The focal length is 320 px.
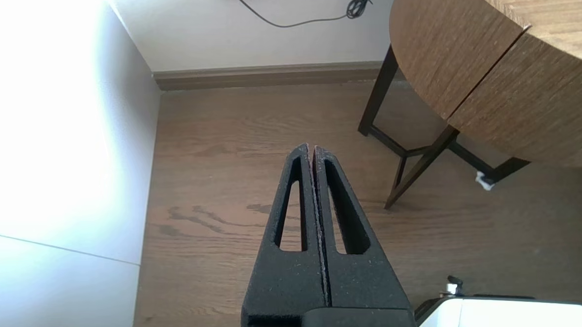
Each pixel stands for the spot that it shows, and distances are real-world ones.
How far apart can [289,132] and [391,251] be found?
0.44 m

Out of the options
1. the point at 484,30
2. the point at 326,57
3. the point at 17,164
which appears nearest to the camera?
the point at 484,30

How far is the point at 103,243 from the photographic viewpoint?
2.138ft

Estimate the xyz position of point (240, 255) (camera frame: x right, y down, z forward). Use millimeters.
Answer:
(-130, 240, 822)

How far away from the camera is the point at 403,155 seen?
0.88 m

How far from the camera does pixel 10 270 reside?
0.43 m

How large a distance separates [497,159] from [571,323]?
0.53 m

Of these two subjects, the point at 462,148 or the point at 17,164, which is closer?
the point at 17,164

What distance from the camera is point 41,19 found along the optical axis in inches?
19.46

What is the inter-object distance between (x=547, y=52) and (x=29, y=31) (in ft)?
2.15

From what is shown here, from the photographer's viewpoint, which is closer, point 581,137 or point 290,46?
point 581,137

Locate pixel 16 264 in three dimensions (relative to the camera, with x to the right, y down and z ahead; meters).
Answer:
(-0.386, 0.143, 0.436)

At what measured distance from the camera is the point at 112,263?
0.68 m

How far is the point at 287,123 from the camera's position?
973 mm

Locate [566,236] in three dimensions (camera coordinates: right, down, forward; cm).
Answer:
(71.0, 18.7, 82.5)

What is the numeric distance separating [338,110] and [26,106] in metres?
0.76

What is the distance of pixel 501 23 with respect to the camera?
0.990 ft

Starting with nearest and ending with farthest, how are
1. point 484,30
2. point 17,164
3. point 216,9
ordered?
point 484,30
point 17,164
point 216,9

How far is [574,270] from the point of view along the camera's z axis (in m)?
0.79

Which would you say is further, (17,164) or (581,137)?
(17,164)

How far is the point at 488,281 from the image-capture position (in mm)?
786

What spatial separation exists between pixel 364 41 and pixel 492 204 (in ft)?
1.85

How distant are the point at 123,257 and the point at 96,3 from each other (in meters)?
0.56
